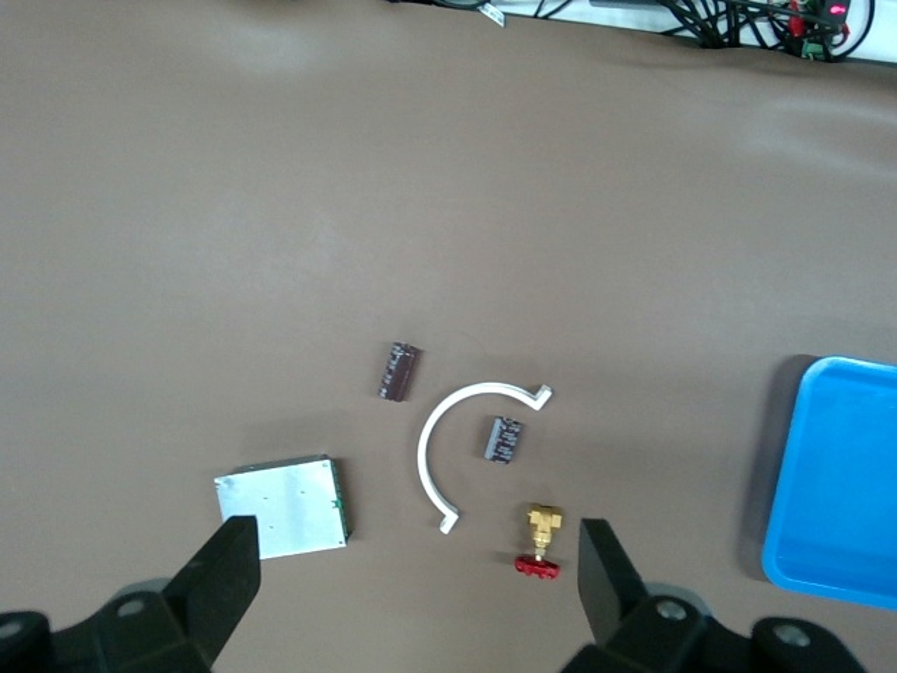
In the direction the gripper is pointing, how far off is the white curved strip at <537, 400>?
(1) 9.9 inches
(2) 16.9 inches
2

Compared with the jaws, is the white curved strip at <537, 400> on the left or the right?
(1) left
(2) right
2

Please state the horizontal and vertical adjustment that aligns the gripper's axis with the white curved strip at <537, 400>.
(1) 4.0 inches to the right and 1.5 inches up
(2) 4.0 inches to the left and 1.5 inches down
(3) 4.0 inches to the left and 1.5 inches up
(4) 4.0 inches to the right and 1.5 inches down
4

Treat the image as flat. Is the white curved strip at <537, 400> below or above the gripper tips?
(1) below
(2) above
2

